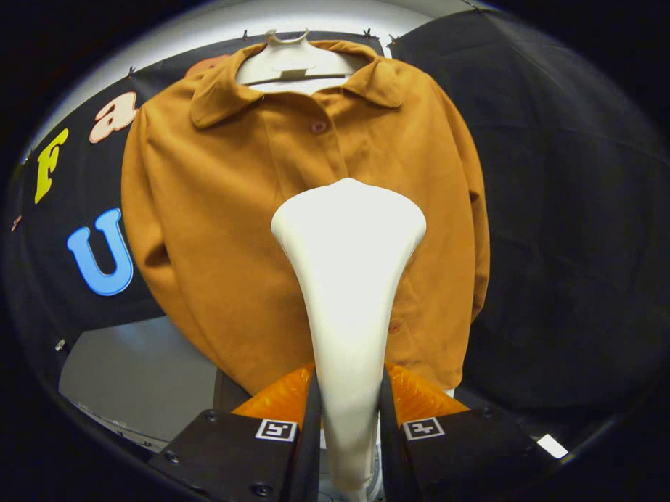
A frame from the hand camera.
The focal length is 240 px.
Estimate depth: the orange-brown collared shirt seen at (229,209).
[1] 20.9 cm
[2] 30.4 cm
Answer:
[1]
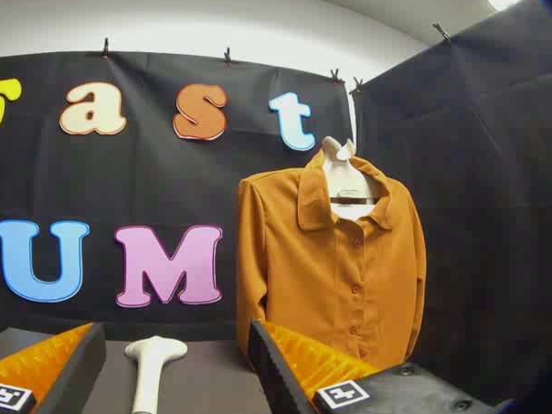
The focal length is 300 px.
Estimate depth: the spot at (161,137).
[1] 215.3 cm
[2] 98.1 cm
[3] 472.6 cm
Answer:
[2]
